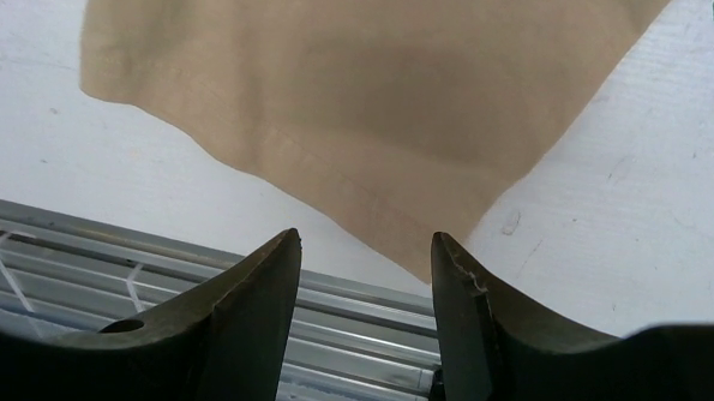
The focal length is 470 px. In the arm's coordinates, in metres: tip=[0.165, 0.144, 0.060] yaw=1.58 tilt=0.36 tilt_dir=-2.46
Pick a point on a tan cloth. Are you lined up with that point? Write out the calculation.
Tan cloth: at (379, 53)
Where the gripper would land: (400, 155)
Offset right in the image ≈ -0.009 m
Offset up in the image ≈ 0.042 m
Image right, in the arm's axes = (cos(yaw), sin(yaw)) = (cos(1.58), sin(1.58)) = (-0.009, 1.000)
Image up, in the arm's axes = (-sin(yaw), cos(yaw)) = (-1.000, -0.009)
Move = offset right × image right + offset up × image up = -0.009 × (-0.009, 1.000) + 0.042 × (-1.000, -0.009) = (-0.042, -0.009) m
Goal = tip + move = (0.165, 0.144) + (-0.042, -0.009) = (0.123, 0.135) m
Distance to move = √((-0.042)² + (-0.009)²) = 0.043 m
Lined up (within 0.02 m)? 0.043 ≥ 0.02, so no
